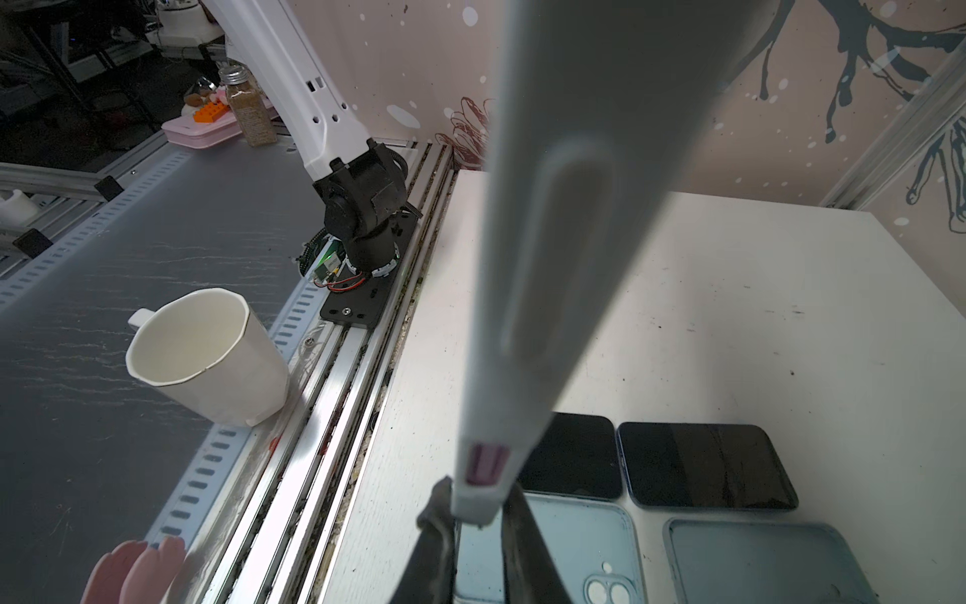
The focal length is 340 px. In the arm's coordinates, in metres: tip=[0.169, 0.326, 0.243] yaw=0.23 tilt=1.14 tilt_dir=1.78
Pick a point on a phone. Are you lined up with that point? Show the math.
Phone: at (689, 464)
Going straight down, the gripper lands at: (477, 490)
Error right in the picture ≈ 0.209 m
Error up in the picture ≈ 0.064 m
Picture right, in the arm's axes = (cos(yaw), sin(yaw)) = (cos(0.23), sin(0.23)) = (0.974, 0.228)
Picture up, in the arm's axes = (-sin(yaw), cos(yaw)) = (-0.228, 0.974)
Move = error right × picture right + error up × picture up = 0.209 × (0.974, 0.228) + 0.064 × (-0.228, 0.974) = (0.189, 0.110) m
New position = tip + move = (0.169, 0.326) + (0.189, 0.110) = (0.358, 0.436) m
Distance to move = √(0.189² + 0.110²) = 0.219 m
Lined up (within 0.02 m)? 0.219 ≥ 0.02, so no
